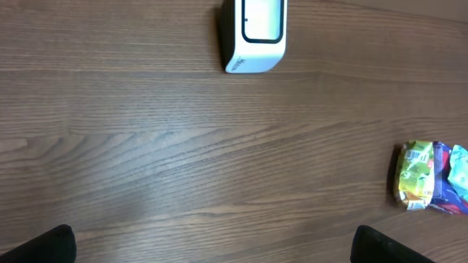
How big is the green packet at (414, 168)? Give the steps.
Real span ≈ 13.5 cm
Edge pixels: (414, 140), (414, 209)
Apparent span = 209 − 140 = 69 px
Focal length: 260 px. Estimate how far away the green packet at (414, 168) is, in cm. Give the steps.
Depth = focal length × real span ÷ apparent span = 260 × 13.5 ÷ 69 = 50.9 cm
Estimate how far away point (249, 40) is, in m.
0.378
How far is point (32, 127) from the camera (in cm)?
32.6
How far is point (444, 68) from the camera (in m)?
0.663
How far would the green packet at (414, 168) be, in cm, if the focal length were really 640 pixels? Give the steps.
Depth = focal length × real span ÷ apparent span = 640 × 13.5 ÷ 69 = 125.2 cm
